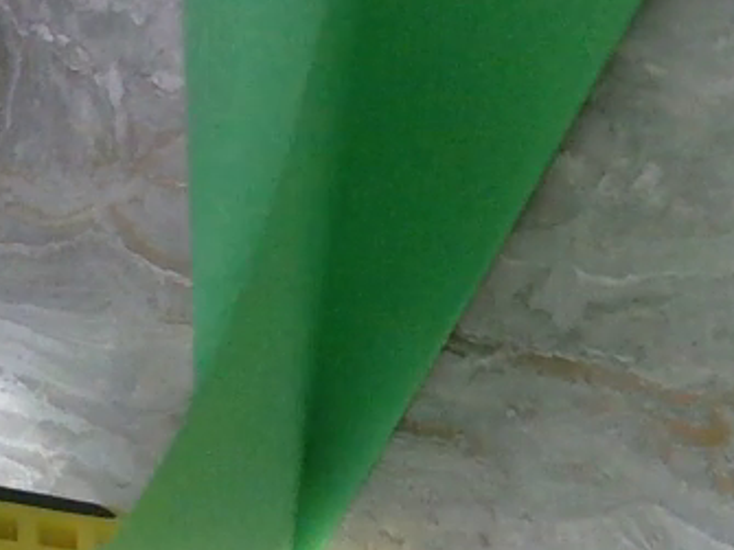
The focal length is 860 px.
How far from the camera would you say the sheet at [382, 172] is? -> 138mm.
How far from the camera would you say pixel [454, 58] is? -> 128mm.
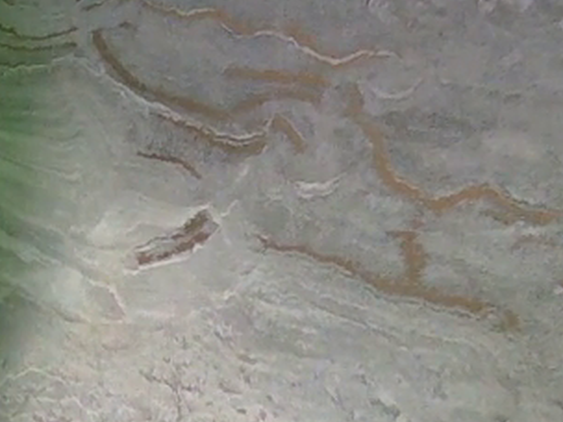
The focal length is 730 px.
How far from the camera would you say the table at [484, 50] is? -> 106mm.
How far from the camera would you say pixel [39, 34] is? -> 169mm.
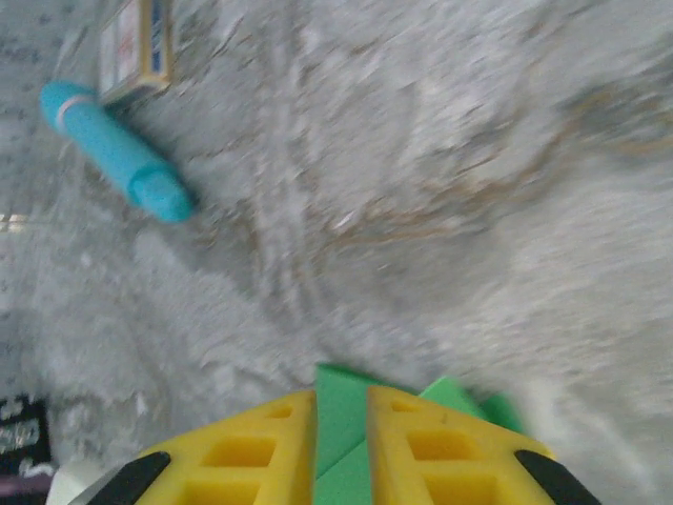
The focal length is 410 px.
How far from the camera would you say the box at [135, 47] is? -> 265mm.
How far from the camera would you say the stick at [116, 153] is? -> 259mm.
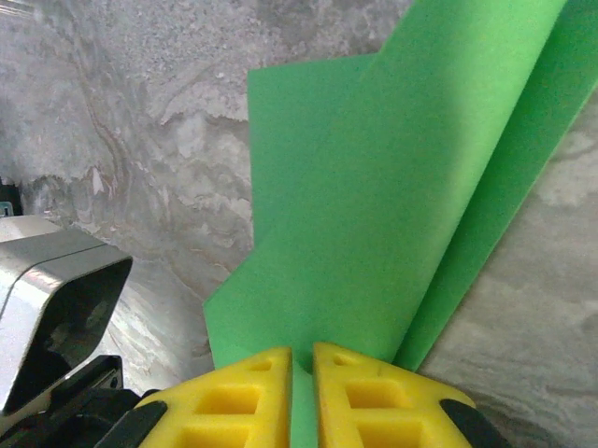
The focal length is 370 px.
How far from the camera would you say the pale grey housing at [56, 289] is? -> 91mm.
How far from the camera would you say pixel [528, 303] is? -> 67mm.
